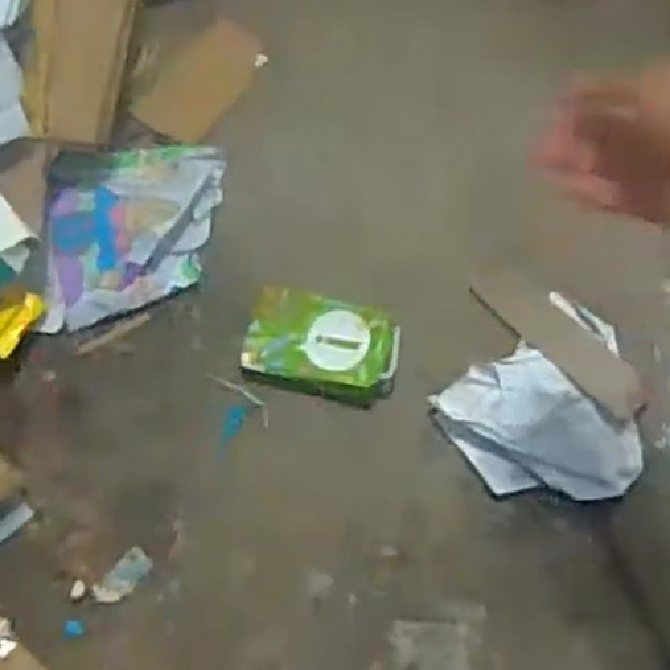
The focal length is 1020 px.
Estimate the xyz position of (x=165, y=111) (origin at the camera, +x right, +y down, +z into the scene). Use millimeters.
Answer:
(-150, -198, 906)

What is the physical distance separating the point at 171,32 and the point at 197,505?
0.430 meters

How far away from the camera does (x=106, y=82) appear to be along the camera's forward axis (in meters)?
0.837

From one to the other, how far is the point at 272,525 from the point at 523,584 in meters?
0.184

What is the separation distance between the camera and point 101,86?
83.4 centimetres

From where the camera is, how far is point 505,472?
0.762 meters

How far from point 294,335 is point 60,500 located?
0.212 meters

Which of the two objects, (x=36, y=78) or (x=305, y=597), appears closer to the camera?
(x=305, y=597)

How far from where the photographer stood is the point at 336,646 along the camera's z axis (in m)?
0.725

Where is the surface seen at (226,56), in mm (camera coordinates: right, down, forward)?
(-98, -253, 918)

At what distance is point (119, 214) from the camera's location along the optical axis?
2.794 ft

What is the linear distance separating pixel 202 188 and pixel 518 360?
0.298 metres

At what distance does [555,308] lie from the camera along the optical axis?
2.590 ft

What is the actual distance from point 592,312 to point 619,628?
0.228m

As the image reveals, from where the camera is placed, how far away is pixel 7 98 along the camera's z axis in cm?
80.2

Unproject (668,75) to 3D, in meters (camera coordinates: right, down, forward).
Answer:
(0.144, -0.112, 0.426)

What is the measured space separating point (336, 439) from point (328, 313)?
97 millimetres

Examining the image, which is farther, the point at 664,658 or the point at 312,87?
the point at 312,87

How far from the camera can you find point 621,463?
2.450 ft

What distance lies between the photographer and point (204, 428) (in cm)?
79.4
